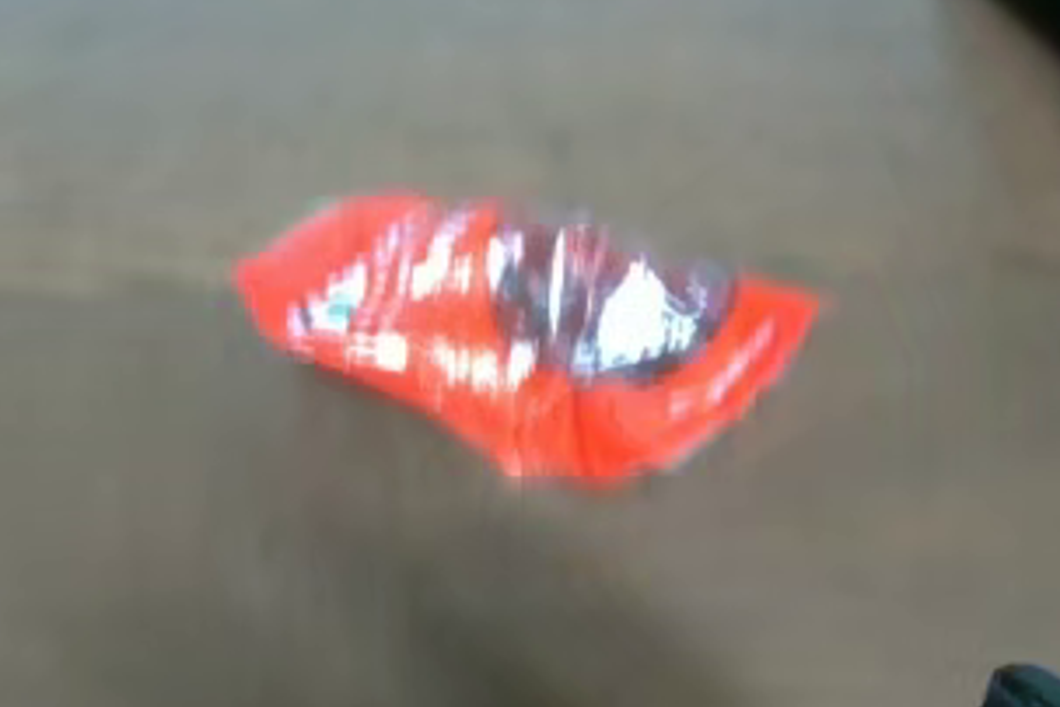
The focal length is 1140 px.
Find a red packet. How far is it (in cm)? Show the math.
Position in the image: (585, 355)
Edge pixels: (261, 253), (743, 411)
Apparent size = √((743 − 261)² + (411 − 253)²) = 507 px
True size ≈ 14.8 cm
Depth = focal length × true size / apparent size = 1140 × 14.8 / 507 = 33.3 cm
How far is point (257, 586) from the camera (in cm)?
31.3
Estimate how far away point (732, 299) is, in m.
0.34
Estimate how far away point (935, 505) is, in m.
0.33
